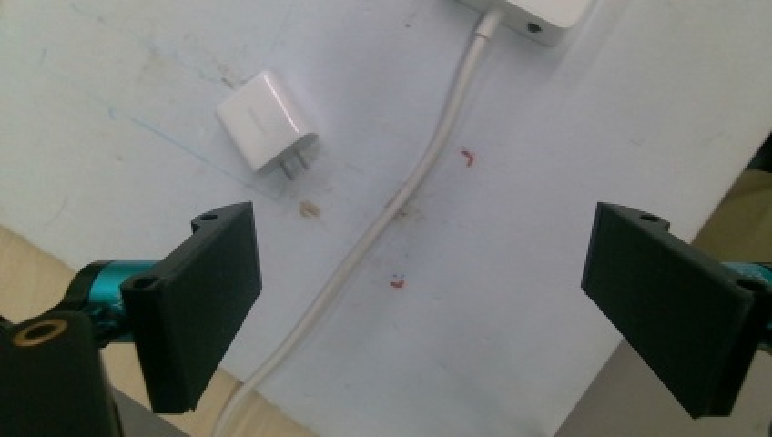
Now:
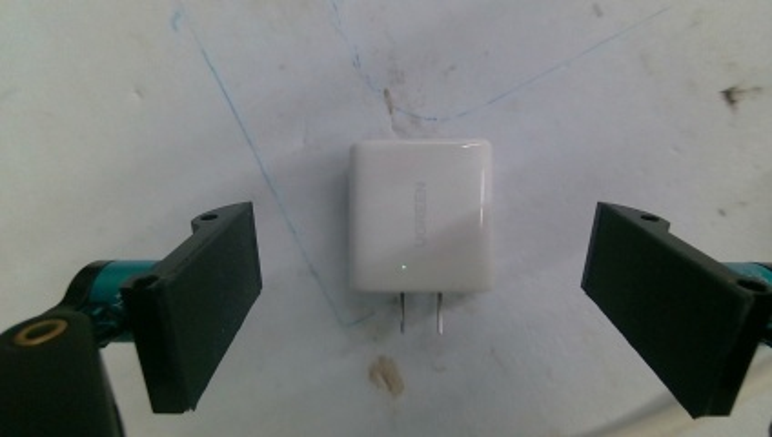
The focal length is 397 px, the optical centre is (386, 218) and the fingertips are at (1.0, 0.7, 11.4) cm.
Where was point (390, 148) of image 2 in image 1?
[230, 101]
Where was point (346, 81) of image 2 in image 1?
[203, 87]
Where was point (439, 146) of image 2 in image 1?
[249, 85]
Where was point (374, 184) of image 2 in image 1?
[233, 122]
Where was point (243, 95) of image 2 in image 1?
[164, 126]
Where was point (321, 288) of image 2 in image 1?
[255, 190]
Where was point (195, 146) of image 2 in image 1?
[160, 165]
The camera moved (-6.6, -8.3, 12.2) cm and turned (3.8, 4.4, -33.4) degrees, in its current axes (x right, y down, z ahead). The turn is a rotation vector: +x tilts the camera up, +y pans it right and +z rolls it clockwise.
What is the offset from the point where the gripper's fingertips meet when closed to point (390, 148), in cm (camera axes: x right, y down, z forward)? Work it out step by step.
In image 1: (230, 101)
Lens distortion: small
With the camera's turn undone = (230, 101) rotated by (-3.8, -4.4, 33.4) degrees = (284, 50)
Shift in x = 284 - 390 = -106 px
Pixels from centre = 284 - 386 = -102 px
Depth = (focal length * move right - pixels from centre * move ahead) / shift = (397 * (-6.6) - (-102) * 12.2) / (-106) = (-2620.2 - (-1244.4)) / (-106) = -1375.8 / (-106) = 13.0 cm
Right of the camera = (x - centre x) * depth / focal length = (390 - 386) * 13.0 / 397 = 0.1 cm
Down from the camera = (y - centre y) * depth / focal length = (148 - 218) * 13.0 / 397 = -2.3 cm
Offset = (right, down, depth) - fingertips = (0.1, -2.3, 13.0) - (1.0, 0.7, 11.4) = (-0.9, -3.0, 1.6) cm
Would the fingertips close on that exact spot? no
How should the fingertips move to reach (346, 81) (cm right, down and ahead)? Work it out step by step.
In image 1: (203, 87)
Lens distortion: small
With the camera's turn undone = (203, 87) rotated by (-3.8, -4.4, 33.4) degrees = (269, 24)
Shift in x = 269 - 346 = -77 px
Pixels from centre = 269 - 386 = -117 px
Depth = (focal length * move right - pixels from centre * move ahead) / shift = (397 * (-6.6) - (-117) * 12.2) / (-77) = (-2620.2 - (-1427.4)) / (-77) = -1192.8 / (-77) = 15.5 cm
Right of the camera = (x - centre x) * depth / focal length = (346 - 386) * 15.5 / 397 = -1.6 cm
Down from the camera = (y - centre y) * depth / focal length = (81 - 218) * 15.5 / 397 = -5.3 cm
Offset = (right, down, depth) - fingertips = (-1.6, -5.3, 15.5) - (1.0, 0.7, 11.4) = (-2.6, -6.0, 4.1) cm
Would the fingertips close on that exact spot? no
